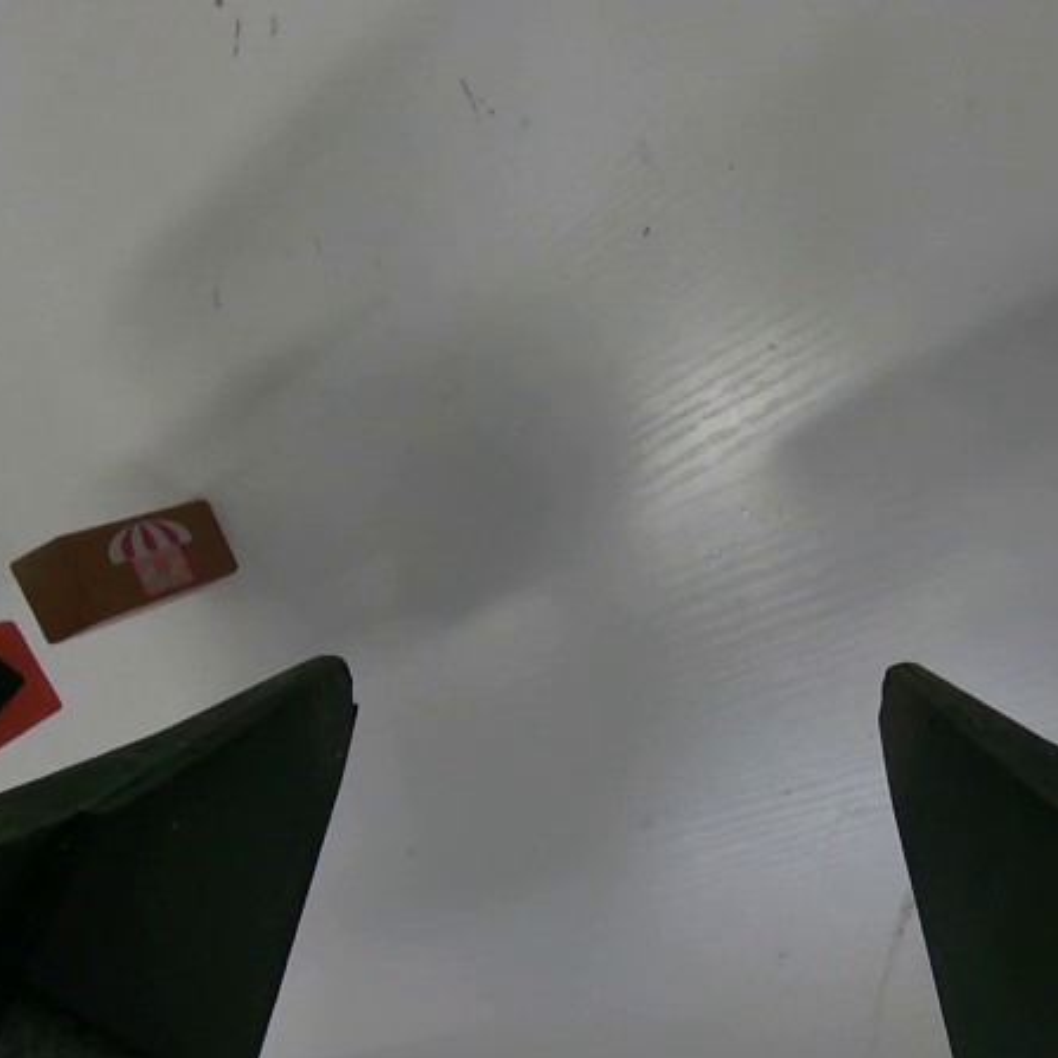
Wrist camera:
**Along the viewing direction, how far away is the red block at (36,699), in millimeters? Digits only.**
258

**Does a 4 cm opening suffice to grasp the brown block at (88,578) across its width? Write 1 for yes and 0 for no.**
1

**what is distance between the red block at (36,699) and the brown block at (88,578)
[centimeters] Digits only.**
4.8

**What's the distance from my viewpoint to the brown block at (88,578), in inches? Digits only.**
11.5

